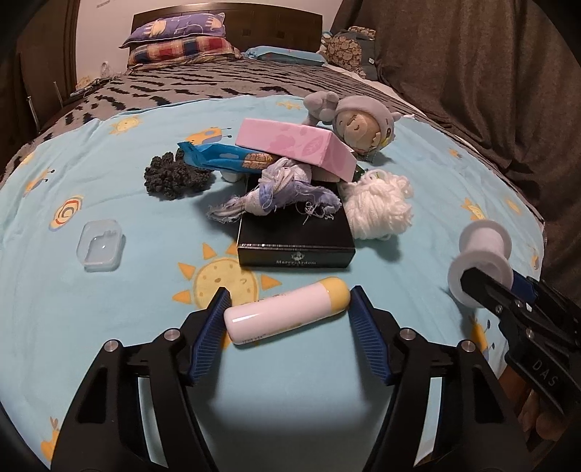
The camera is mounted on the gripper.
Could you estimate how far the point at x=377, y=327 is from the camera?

80 mm

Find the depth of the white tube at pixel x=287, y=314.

103 mm

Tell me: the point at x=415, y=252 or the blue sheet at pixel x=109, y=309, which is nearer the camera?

the blue sheet at pixel x=109, y=309

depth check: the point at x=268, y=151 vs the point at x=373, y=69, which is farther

the point at x=373, y=69

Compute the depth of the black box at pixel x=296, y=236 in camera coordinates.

132 mm

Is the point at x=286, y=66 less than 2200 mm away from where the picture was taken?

yes

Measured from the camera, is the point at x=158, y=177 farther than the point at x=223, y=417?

yes

